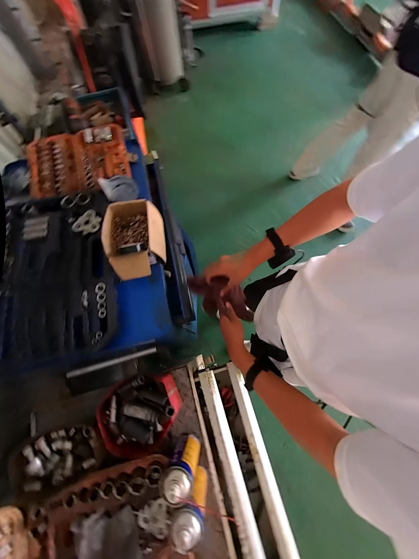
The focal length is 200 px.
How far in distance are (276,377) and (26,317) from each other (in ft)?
2.01

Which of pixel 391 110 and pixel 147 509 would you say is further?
pixel 391 110

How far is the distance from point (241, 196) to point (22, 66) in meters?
1.71

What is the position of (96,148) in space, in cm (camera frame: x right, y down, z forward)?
(-37.8, -43.7, 66.5)

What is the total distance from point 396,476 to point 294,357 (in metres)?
0.18

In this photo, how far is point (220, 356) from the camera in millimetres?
1381

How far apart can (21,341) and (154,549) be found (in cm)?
58.0

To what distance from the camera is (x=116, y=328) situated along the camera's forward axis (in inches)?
18.95

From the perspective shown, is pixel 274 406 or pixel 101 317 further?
pixel 101 317

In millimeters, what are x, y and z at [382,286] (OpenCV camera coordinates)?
(203, 8, 234)

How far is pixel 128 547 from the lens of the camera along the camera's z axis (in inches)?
18.48

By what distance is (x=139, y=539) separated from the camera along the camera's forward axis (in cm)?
47.5

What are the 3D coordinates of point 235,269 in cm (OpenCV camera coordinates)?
(6.6, -2.5, 50.1)

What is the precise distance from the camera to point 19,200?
61.3cm

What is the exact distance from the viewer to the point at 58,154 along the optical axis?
2.159ft

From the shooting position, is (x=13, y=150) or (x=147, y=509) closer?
(x=147, y=509)

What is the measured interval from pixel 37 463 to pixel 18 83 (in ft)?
6.26

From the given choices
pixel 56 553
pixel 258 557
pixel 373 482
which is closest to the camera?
pixel 373 482

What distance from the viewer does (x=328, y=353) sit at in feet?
1.01

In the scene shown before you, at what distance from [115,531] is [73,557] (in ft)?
0.34

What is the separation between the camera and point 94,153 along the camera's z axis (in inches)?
26.24

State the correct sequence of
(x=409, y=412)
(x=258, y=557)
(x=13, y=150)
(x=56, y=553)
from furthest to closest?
(x=13, y=150) → (x=258, y=557) → (x=56, y=553) → (x=409, y=412)

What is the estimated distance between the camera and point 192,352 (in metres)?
1.33
